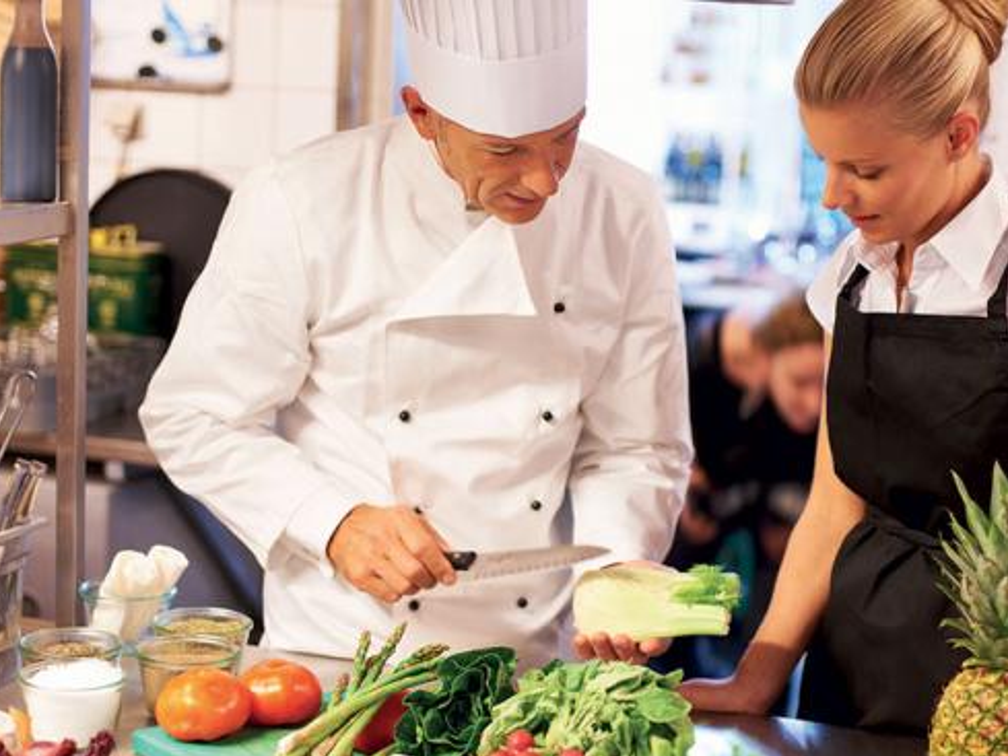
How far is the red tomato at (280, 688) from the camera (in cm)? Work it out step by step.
Edges: (244, 687), (321, 687)
True span ≈ 8.7 cm
Apparent span = 321 − 244 = 77 px
Focal length ≈ 1850 px
Depth = focal length × true span ÷ apparent span = 1850 × 8.7 ÷ 77 = 209.0 cm
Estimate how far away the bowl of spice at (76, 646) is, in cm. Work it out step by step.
Edges: (18, 647), (122, 644)
True span ≈ 11.9 cm
Apparent span = √((122 − 18)² + (647 − 644)²) = 104 px
Depth = focal length × true span ÷ apparent span = 1850 × 11.9 ÷ 104 = 211.7 cm
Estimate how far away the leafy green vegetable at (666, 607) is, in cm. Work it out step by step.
Edges: (572, 595), (739, 599)
True span ≈ 20.0 cm
Apparent span = √((739 − 572)² + (599 − 595)²) = 167 px
Depth = focal length × true span ÷ apparent span = 1850 × 20.0 ÷ 167 = 221.6 cm
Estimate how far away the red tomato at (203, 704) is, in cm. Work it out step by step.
Edges: (153, 708), (252, 707)
True span ≈ 10.7 cm
Apparent span = √((252 − 153)² + (708 − 707)²) = 99 px
Depth = focal length × true span ÷ apparent span = 1850 × 10.7 ÷ 99 = 199.9 cm
